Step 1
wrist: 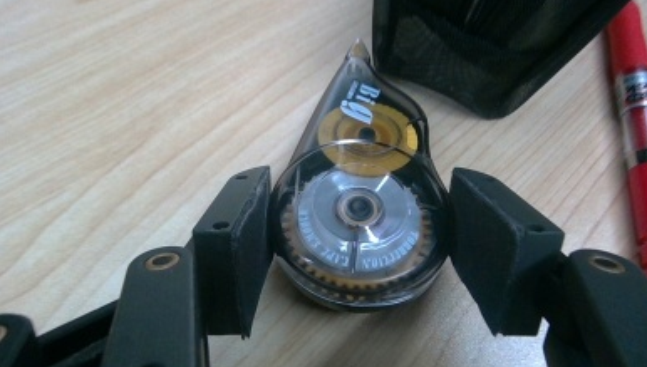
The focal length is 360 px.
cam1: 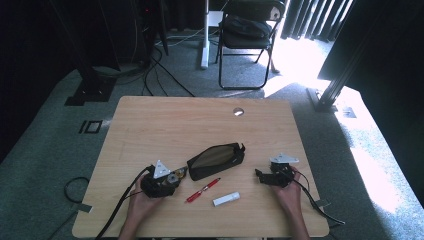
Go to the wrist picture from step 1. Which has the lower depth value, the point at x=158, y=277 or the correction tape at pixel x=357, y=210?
the point at x=158, y=277
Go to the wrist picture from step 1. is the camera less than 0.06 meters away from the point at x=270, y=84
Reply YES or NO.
NO
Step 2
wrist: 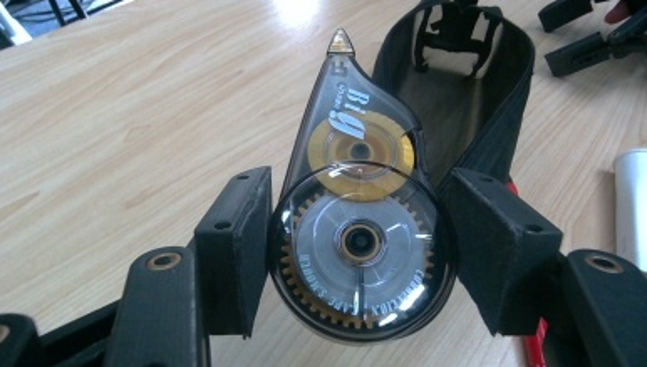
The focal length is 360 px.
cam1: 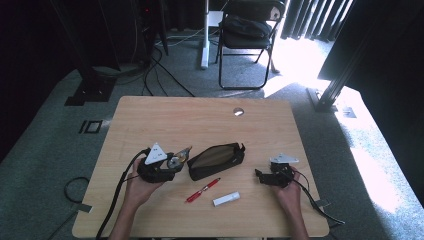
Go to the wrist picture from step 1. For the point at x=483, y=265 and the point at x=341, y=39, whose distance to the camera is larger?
the point at x=341, y=39
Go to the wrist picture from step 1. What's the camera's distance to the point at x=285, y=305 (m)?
around 0.105 meters
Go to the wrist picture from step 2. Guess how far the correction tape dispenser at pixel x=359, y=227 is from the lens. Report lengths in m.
around 0.091 meters
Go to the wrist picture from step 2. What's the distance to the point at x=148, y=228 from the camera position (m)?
around 0.220 meters
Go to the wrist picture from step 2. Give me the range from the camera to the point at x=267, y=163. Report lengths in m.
around 0.250 meters
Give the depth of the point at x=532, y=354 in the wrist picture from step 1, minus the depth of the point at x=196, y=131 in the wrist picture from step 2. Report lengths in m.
-0.171 meters
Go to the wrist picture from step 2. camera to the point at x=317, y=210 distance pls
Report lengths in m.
around 0.093 meters
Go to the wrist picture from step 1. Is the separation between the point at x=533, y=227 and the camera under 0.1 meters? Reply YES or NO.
YES
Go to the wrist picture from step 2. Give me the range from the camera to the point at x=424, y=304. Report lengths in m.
around 0.087 meters
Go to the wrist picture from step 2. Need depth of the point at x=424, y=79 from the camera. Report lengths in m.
around 0.304 meters
